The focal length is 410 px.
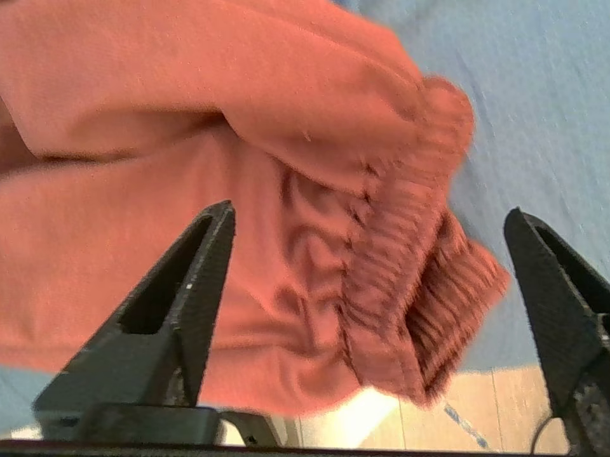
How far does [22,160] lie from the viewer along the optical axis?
0.23 m

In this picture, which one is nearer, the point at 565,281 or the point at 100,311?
the point at 565,281

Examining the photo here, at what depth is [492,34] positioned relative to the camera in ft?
0.77

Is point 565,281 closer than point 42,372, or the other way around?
point 565,281

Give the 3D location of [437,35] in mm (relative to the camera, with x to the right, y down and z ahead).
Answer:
(78, -114, 236)

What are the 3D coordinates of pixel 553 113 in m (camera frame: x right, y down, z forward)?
(0.149, -0.068, 0.232)

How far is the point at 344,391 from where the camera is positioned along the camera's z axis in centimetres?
22.1

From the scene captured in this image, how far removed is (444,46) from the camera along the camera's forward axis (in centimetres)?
23.6

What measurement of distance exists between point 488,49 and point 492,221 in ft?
0.34

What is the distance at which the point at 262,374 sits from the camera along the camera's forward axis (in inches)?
8.74

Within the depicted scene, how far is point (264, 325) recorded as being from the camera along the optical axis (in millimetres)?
221

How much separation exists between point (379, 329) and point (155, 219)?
0.13m

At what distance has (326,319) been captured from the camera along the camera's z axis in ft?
0.72

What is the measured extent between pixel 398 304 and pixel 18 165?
212mm

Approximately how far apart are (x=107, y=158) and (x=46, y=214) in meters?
0.05

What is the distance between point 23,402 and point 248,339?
0.14m

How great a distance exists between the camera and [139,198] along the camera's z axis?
0.22 metres

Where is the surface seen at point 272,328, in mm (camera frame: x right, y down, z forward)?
(-17, 54, 222)

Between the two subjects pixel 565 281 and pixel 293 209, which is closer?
pixel 565 281

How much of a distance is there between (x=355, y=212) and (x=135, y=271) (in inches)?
4.72

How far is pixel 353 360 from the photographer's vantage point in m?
0.22
